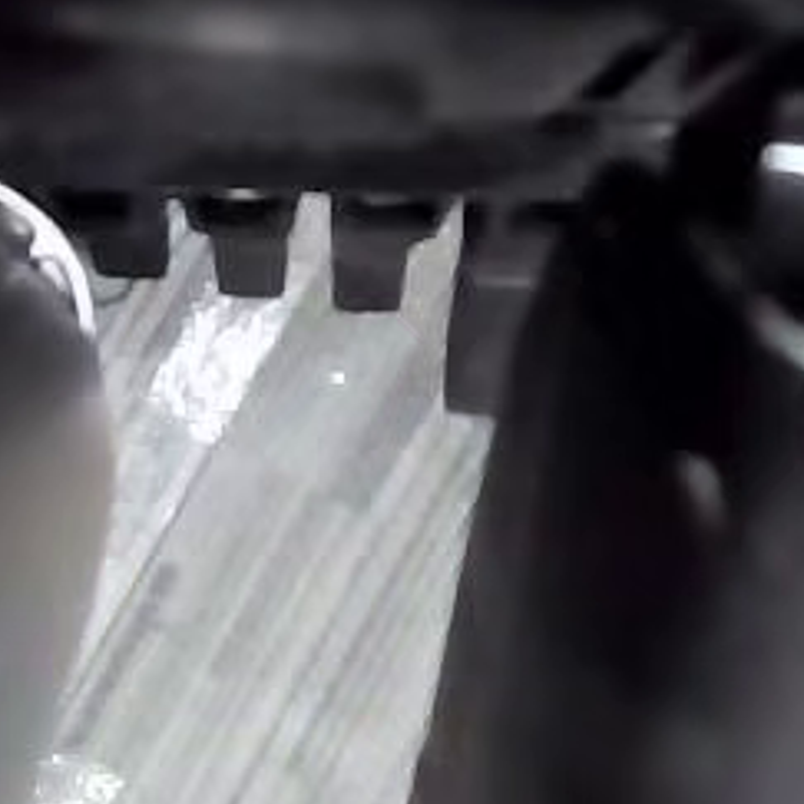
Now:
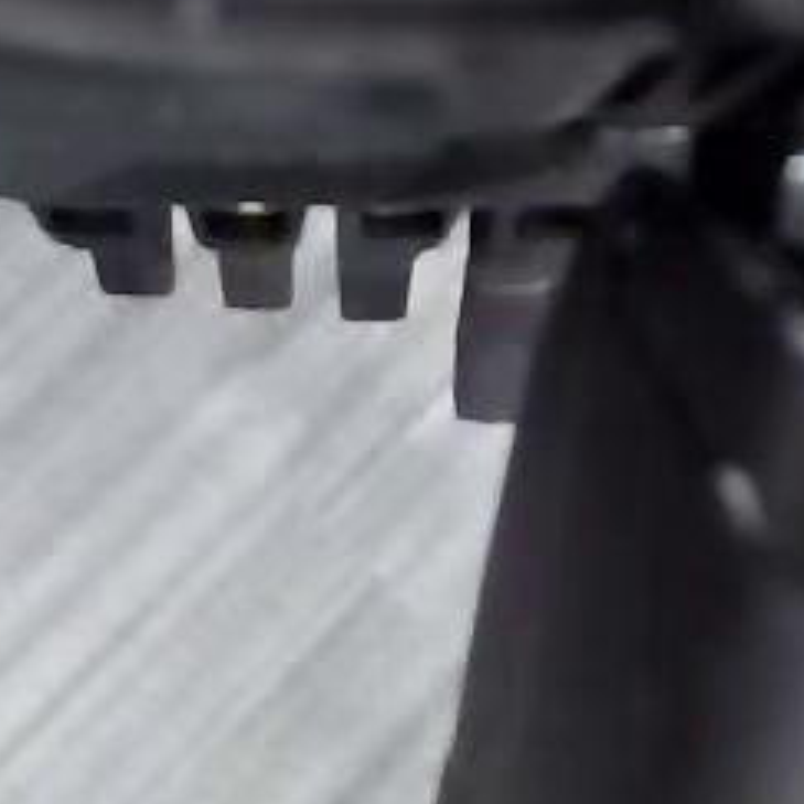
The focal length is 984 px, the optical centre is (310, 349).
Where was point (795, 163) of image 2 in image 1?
moved
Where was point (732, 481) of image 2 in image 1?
on the gripper
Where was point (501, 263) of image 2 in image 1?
on the gripper
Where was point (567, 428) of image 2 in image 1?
on the gripper
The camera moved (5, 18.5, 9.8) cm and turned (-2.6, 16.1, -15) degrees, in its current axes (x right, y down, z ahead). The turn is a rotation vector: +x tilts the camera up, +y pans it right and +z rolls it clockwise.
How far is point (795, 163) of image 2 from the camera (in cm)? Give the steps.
Same point in image 1: it moved, so can't triangulate
Estimated depth ≈ 4.9 cm
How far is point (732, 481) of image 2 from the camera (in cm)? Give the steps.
Same point in image 1: it moves with the camera, so can't triangulate
Estimated depth ≈ 4.6 cm
